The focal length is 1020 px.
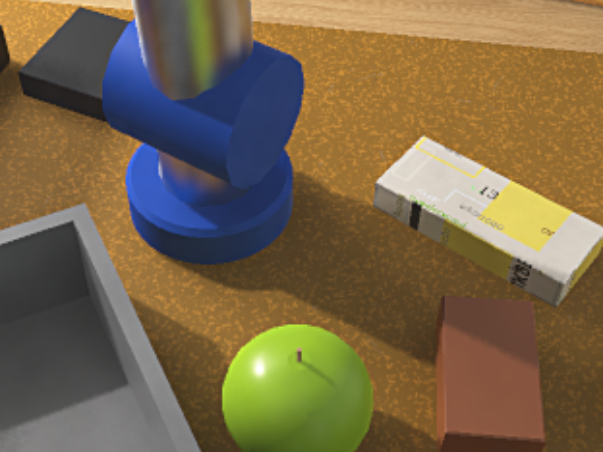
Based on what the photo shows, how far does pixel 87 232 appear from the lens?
596 mm

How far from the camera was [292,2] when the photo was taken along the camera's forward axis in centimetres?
193.3

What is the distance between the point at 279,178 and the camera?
0.68 meters

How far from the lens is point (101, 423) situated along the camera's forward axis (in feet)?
1.94

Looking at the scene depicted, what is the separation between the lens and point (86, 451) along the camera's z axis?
580 millimetres

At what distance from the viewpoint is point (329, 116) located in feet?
2.55

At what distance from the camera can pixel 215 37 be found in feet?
1.85

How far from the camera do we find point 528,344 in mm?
601
